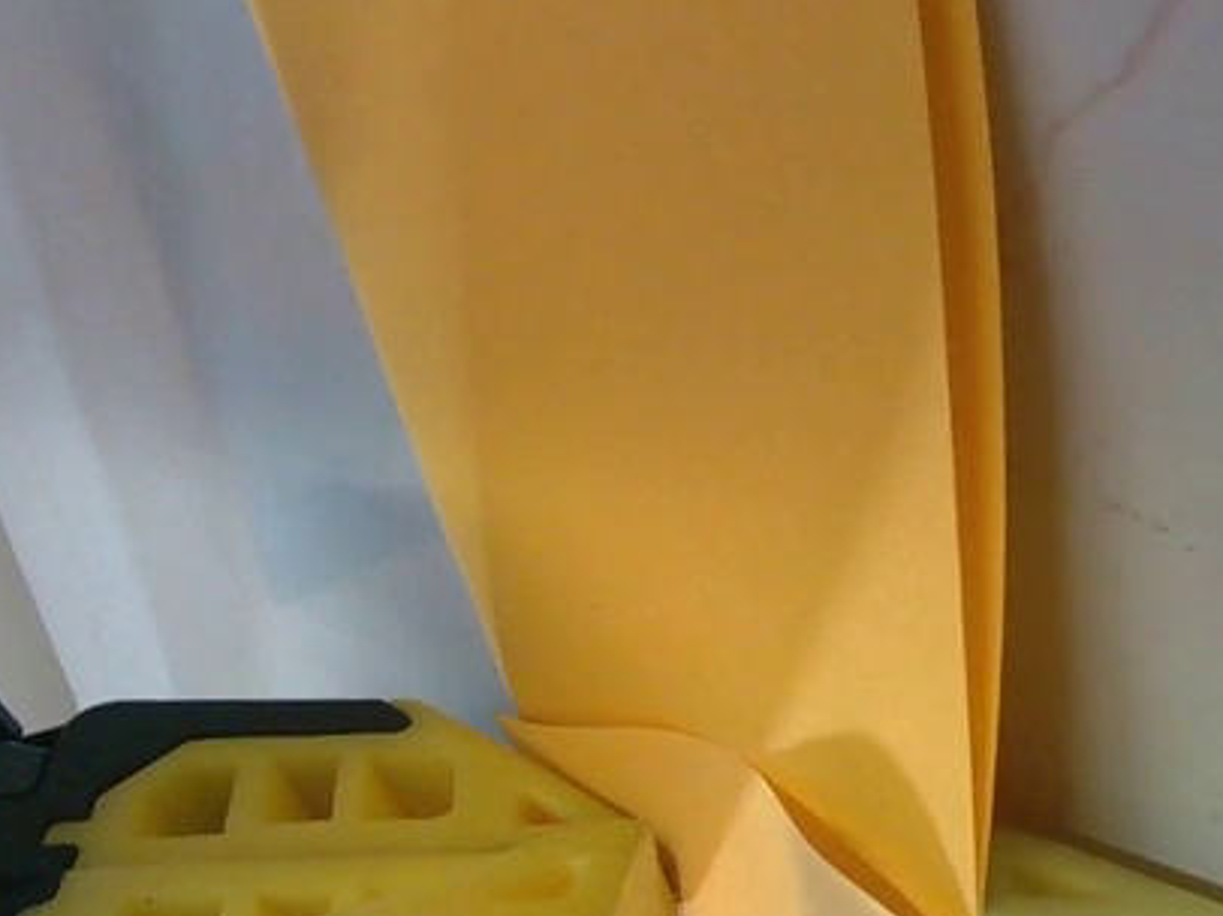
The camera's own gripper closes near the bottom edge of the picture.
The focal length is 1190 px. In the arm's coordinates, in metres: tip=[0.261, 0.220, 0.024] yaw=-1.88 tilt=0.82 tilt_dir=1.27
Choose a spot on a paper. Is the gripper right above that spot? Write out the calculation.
Paper: pixel (613, 4)
Where the gripper would land: (867, 826)
Gap right in the image ≈ -0.031 m
Gap up in the image ≈ 0.062 m
Image right, in the arm's axes = (cos(yaw), sin(yaw)) = (cos(-1.88), sin(-1.88)) = (-0.304, -0.953)
Image up, in the arm's axes = (-sin(yaw), cos(yaw)) = (0.953, -0.304)
Move = gap right × image right + gap up × image up = -0.031 × (-0.304, -0.953) + 0.062 × (0.953, -0.304) = (0.069, 0.011) m
New position = tip + move = (0.261, 0.220) + (0.069, 0.011) = (0.330, 0.231) m
Distance to move = √(0.069² + 0.011²) = 0.070 m
Lined up (within 0.02 m)? 0.070 ≥ 0.02, so no
